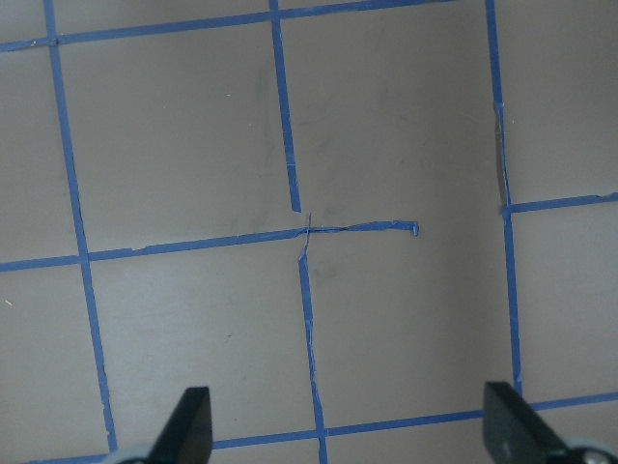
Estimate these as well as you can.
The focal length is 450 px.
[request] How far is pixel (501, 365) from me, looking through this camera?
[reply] 0.530 m
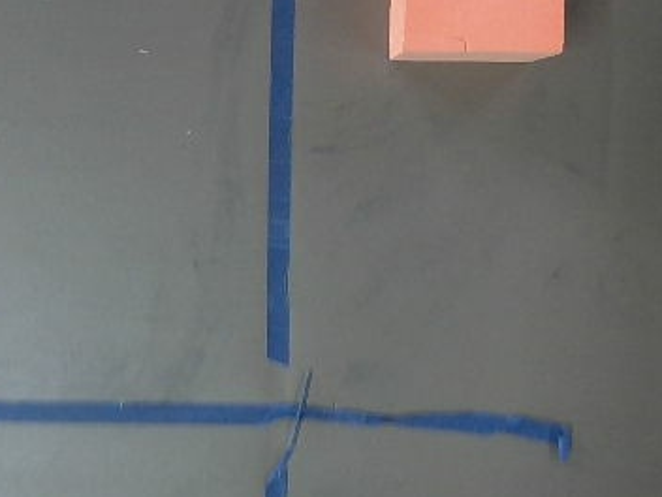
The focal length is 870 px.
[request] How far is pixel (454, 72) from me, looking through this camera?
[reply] 0.377 m
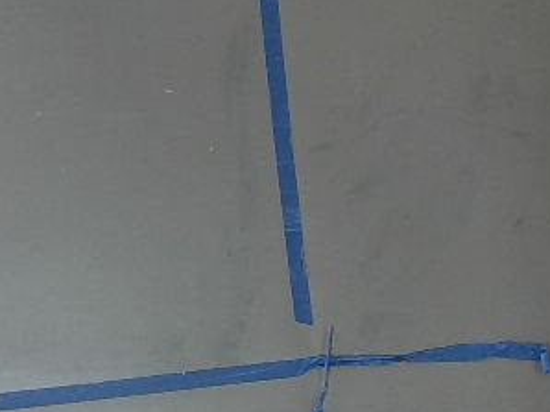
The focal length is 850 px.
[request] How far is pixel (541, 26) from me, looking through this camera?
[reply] 0.467 m
